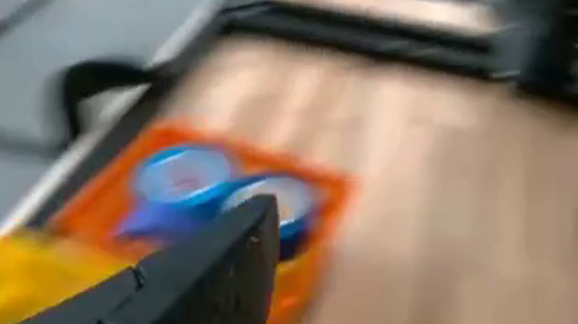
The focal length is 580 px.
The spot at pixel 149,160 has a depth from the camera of 0.41 m.
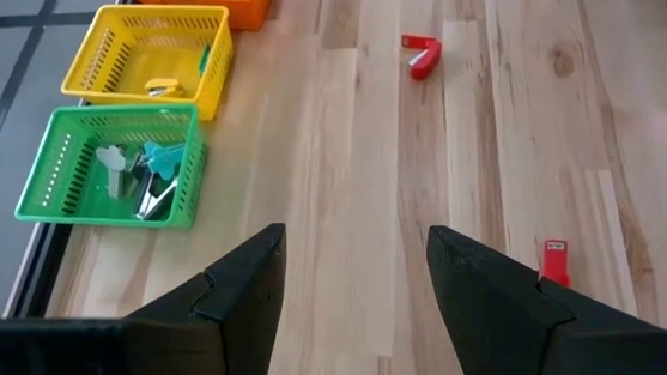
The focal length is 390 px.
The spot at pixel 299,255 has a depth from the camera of 0.34 m.
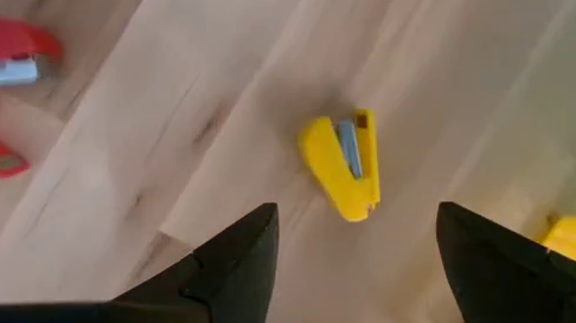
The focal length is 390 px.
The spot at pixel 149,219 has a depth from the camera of 0.15 m.
